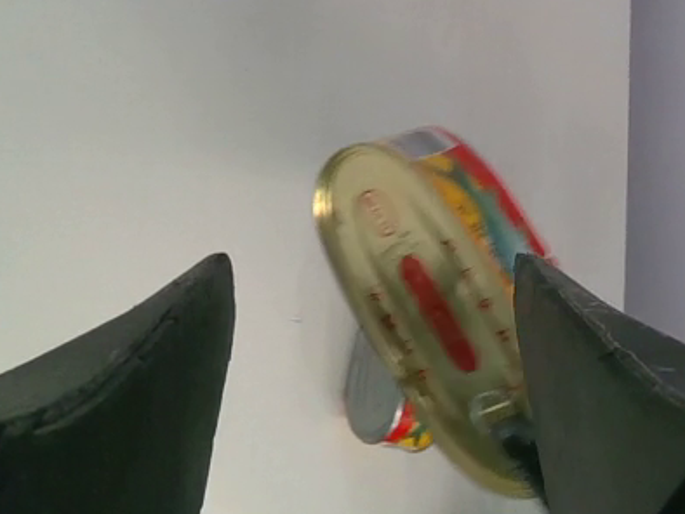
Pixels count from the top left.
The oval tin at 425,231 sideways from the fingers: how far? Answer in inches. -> 0.7 to the right
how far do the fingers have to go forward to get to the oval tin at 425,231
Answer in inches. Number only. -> 2.6
